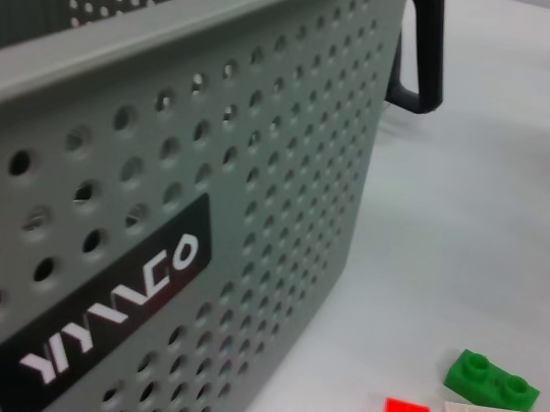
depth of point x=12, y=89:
78 mm
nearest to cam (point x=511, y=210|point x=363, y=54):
Point x=363, y=54
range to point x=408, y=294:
289 mm
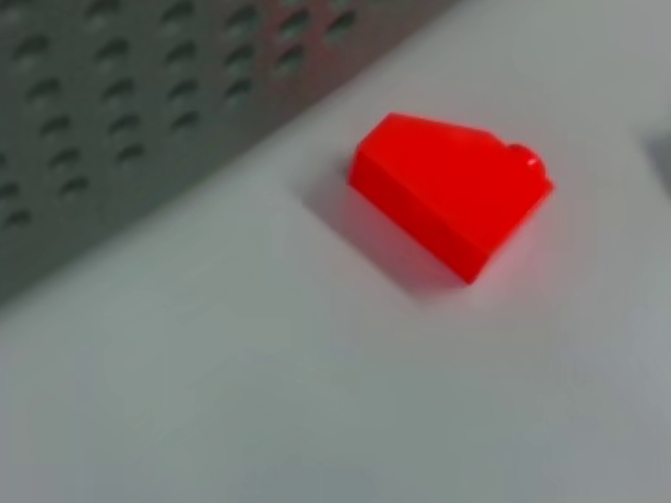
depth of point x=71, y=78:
146 mm
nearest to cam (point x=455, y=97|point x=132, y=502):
Point x=132, y=502
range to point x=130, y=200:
191 mm
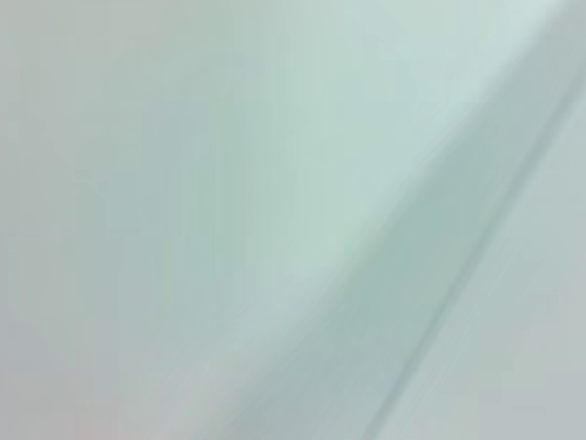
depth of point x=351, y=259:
601 mm
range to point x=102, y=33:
299 mm
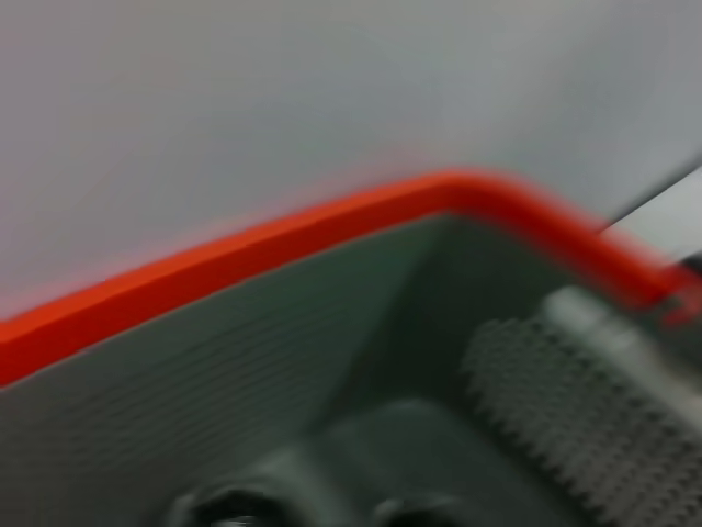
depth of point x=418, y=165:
334 mm
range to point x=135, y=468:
321 mm
